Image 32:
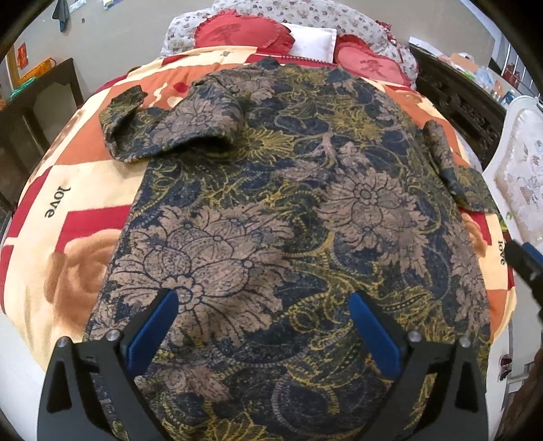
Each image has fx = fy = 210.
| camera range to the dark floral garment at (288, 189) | 6.8 in |
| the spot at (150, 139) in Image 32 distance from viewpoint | 7.9 in |
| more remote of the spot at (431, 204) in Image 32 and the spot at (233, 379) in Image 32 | the spot at (431, 204) in Image 32 |
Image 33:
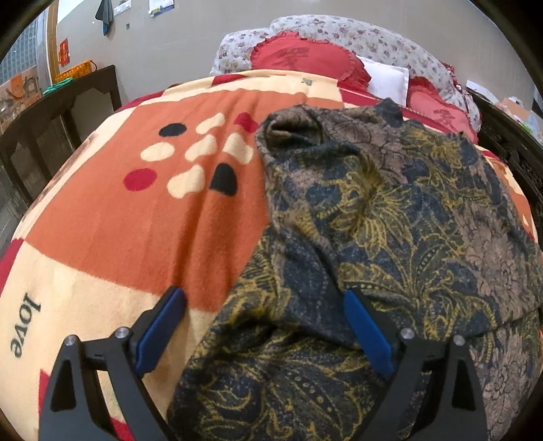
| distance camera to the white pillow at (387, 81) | 19.5 in |
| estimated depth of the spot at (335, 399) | 2.8 in |
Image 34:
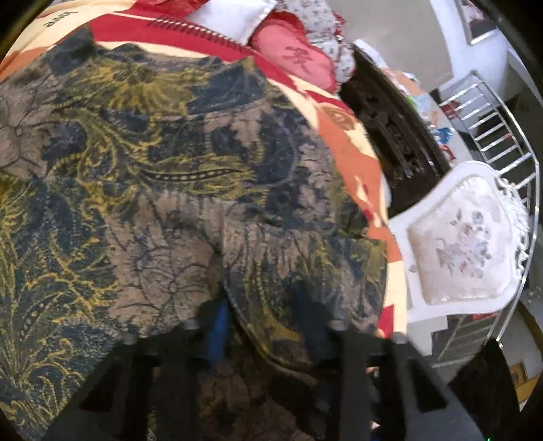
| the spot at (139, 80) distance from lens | 3.4 in |
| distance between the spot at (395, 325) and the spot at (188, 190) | 16.3 in |
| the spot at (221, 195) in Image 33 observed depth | 5.5 in |
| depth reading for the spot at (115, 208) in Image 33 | 5.3 in |
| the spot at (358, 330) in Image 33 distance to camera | 3.2 in |
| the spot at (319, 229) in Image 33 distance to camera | 4.6 in |
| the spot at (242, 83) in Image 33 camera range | 9.8 in |
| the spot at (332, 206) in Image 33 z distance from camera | 5.0 in |
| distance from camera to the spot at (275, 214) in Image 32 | 6.3 in |
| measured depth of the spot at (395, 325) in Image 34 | 12.3 in |
